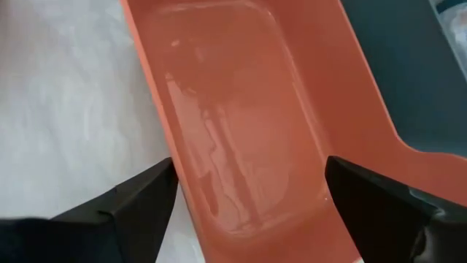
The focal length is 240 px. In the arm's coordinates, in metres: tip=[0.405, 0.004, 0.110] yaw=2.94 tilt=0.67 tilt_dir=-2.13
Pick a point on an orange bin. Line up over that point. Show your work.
Orange bin: pixel (241, 117)
Where the gripper would land: (213, 183)
Offset right in the picture: about 0.024 m
Offset up in the picture: about 0.062 m
Picture right, in the arm's axes = (cos(yaw), sin(yaw)) = (cos(2.94), sin(2.94)) = (-0.980, 0.200)
Picture up, in the arm's axes = (-sin(yaw), cos(yaw)) = (-0.200, -0.980)
Move = offset right * picture right + offset up * picture up = 0.024 * (-0.980, 0.200) + 0.062 * (-0.200, -0.980) = (-0.036, -0.056) m
Target = tip + move = (0.405, 0.004) + (-0.036, -0.056) = (0.369, -0.052) m
Length of the move = sqrt((-0.036)^2 + (-0.056)^2) = 0.067 m
Already lined up (within 0.02 m)? 0.067 >= 0.02, so no
